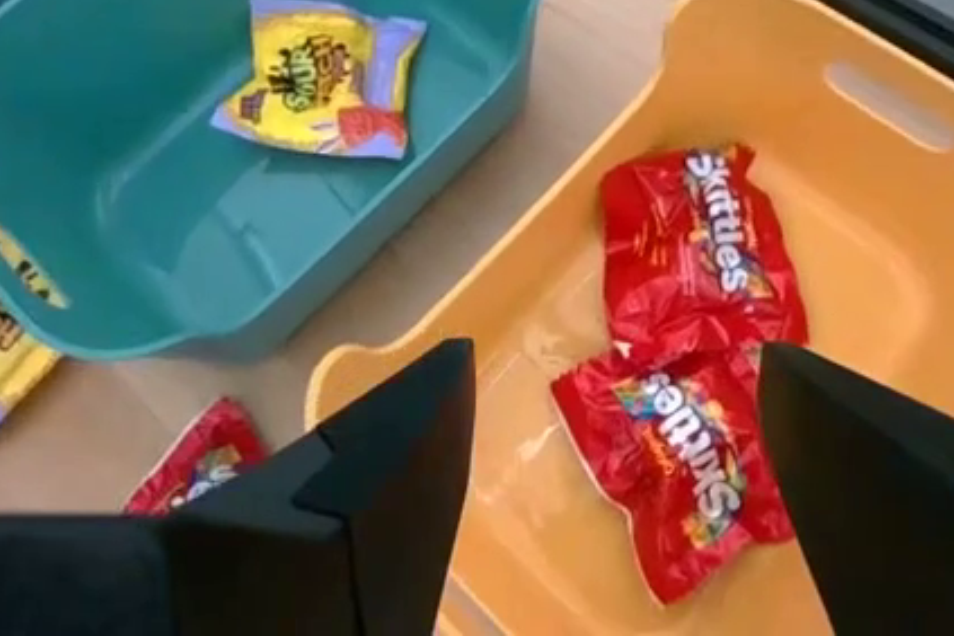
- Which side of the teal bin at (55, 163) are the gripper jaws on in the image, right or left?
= right
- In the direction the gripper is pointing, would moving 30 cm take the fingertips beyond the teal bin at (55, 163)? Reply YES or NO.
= YES
